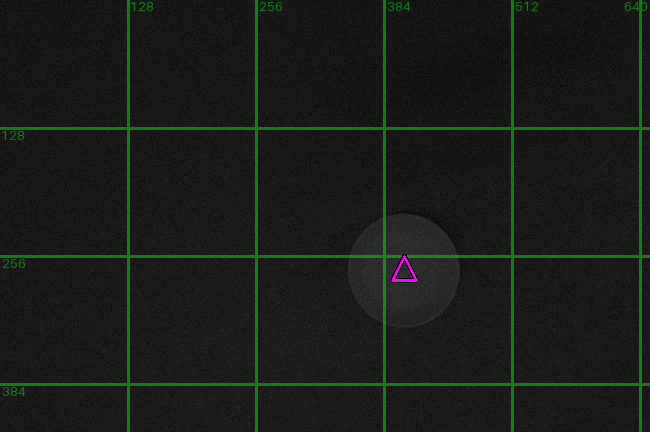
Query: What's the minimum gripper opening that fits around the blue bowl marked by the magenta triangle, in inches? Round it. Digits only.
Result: 5
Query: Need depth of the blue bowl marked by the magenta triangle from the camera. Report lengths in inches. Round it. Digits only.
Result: 24
